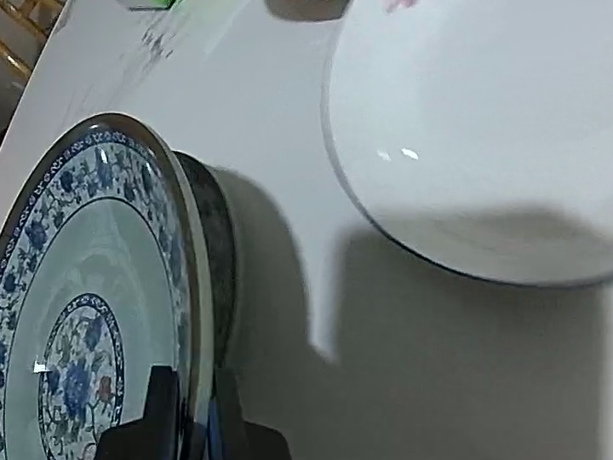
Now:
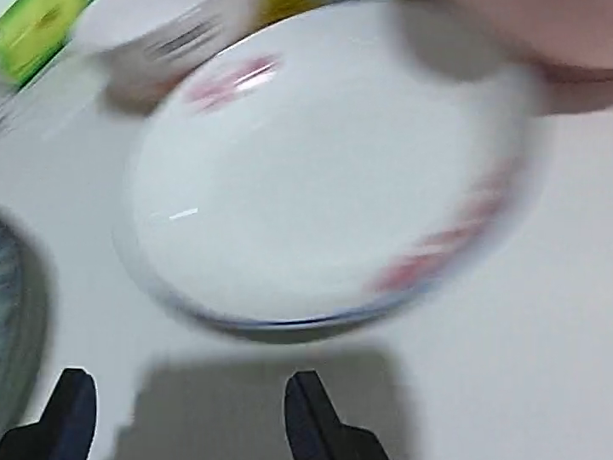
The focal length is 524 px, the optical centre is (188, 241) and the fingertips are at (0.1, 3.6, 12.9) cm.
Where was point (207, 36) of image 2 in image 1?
out of view
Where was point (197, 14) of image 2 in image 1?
out of view
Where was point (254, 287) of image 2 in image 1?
[491, 228]
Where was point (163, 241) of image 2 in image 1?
[373, 169]
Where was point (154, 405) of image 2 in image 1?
[375, 374]
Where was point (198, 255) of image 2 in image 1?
[417, 187]
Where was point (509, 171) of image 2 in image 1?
out of view
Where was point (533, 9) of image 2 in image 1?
out of view
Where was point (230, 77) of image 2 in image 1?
out of view
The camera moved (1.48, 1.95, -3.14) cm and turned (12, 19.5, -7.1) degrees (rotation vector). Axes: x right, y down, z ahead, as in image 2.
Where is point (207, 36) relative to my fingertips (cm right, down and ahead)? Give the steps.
In image 1: out of view, so can't triangulate
Depth ≈ 24.3 cm
Right of the camera ≈ 0.9 cm
Down from the camera ≈ -10.0 cm
Offset = (right, down, depth) − fingertips = (0.9, -10.0, 24.3) − (0.1, 3.6, 12.9) = (0.8, -13.6, 11.4) cm
Between the fingers? no
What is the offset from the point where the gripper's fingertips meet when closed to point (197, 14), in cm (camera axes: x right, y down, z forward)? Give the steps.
In image 1: out of view, so can't triangulate
Depth ≈ 23.3 cm
Right of the camera ≈ 0.4 cm
Down from the camera ≈ -10.8 cm
Offset = (right, down, depth) − fingertips = (0.4, -10.8, 23.3) − (0.1, 3.6, 12.9) = (0.3, -14.4, 10.4) cm
Between the fingers? no
